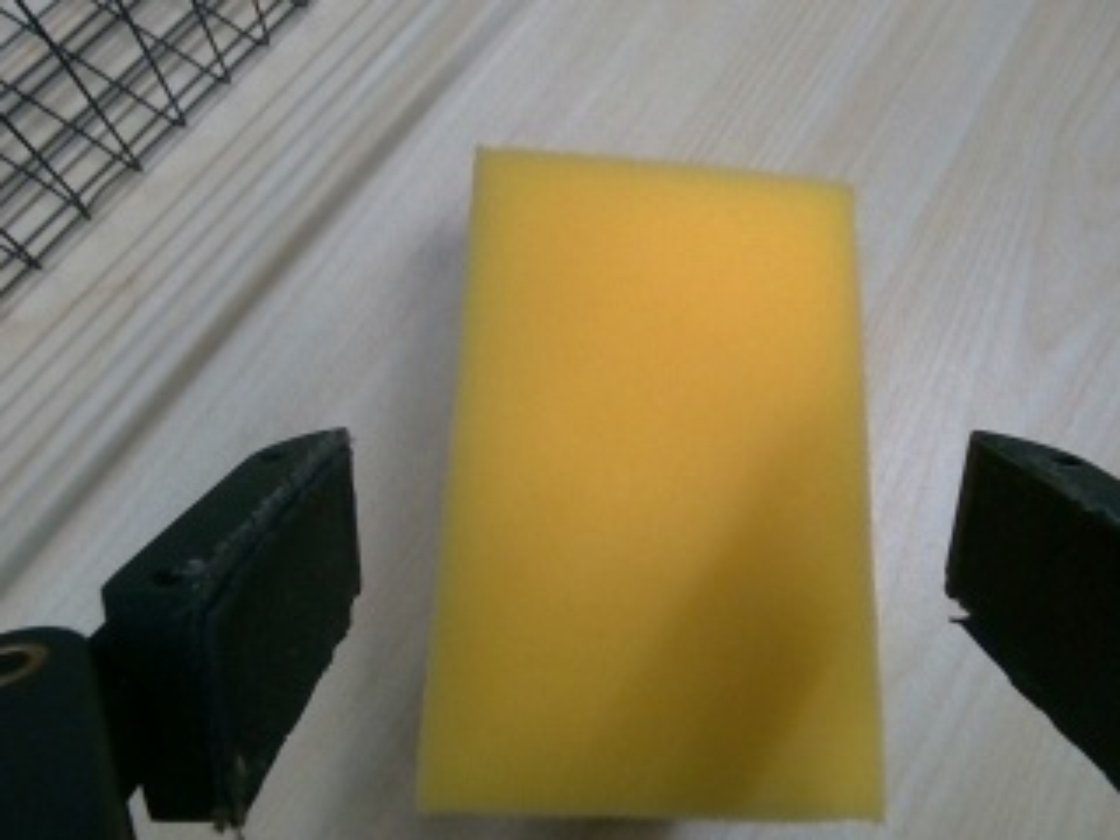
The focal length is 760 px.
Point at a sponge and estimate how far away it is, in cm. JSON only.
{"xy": [652, 488], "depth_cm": 12.1}
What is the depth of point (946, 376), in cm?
16.8
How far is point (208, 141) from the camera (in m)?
0.160
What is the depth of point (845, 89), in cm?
18.5
